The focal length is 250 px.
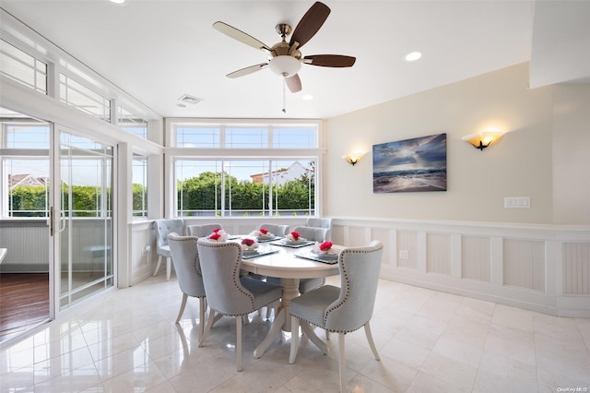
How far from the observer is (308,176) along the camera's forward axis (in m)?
4.98

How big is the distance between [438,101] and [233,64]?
111 inches

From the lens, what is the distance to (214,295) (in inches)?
78.9

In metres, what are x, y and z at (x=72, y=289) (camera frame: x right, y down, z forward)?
(-2.62, 1.09, 2.92)

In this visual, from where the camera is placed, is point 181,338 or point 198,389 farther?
point 181,338

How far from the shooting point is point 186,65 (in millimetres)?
2869

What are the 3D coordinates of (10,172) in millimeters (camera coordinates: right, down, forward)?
(-4729, -406, 4129)

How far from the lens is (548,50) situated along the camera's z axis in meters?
2.16

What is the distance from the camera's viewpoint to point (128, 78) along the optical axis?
10.5 ft

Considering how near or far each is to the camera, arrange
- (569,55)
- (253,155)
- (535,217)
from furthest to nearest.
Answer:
(253,155), (535,217), (569,55)

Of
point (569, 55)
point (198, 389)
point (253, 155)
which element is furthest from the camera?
point (253, 155)

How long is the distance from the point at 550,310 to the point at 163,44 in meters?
4.99

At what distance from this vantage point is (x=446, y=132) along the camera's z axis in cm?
346

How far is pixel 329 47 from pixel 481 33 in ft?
4.67

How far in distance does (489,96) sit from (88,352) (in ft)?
16.5

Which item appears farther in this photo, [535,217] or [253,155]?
[253,155]

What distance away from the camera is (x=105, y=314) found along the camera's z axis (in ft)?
9.17

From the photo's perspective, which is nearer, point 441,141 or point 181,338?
point 181,338

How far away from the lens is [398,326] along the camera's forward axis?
2510 mm

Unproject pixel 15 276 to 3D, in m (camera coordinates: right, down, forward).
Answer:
(-4.52, 1.29, 4.02)

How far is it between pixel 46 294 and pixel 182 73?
3.42m

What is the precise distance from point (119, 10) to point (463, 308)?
454 cm

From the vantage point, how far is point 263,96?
373 centimetres
